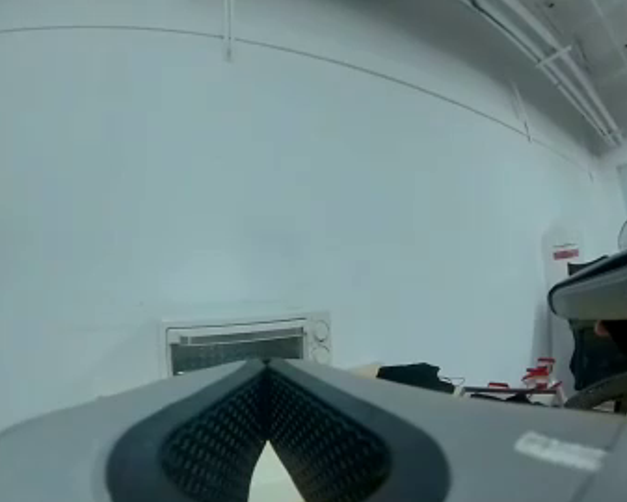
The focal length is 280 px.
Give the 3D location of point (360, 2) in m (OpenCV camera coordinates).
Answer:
(0.365, -1.551, 1.417)

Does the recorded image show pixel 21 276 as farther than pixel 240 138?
No

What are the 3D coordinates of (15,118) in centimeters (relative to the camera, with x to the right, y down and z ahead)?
(-98.6, -44.2, 55.5)

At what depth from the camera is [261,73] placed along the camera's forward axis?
1.017 meters

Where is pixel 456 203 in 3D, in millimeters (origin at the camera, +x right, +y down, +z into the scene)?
(776, -242, 1466)

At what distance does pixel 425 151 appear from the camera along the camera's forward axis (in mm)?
1402

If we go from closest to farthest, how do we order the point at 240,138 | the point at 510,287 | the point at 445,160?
the point at 240,138 < the point at 445,160 < the point at 510,287

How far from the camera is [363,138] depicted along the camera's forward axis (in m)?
1.213

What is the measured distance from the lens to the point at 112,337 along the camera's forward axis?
681 millimetres

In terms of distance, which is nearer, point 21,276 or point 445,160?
point 21,276

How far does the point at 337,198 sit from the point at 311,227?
17.5 centimetres

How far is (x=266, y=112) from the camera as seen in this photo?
1006mm

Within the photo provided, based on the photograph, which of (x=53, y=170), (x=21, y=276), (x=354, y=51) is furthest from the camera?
(x=354, y=51)

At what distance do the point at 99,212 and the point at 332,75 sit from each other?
1.155 metres

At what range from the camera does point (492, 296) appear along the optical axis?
1537mm

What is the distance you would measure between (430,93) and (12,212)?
2085mm

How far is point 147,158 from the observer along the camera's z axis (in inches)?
30.66

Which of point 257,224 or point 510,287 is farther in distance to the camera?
point 510,287

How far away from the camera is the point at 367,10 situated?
1433 millimetres

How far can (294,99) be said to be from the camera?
1.073 meters

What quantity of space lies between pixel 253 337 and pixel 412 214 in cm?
96.7

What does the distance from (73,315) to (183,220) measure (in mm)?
450

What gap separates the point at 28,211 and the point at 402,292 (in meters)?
1.413
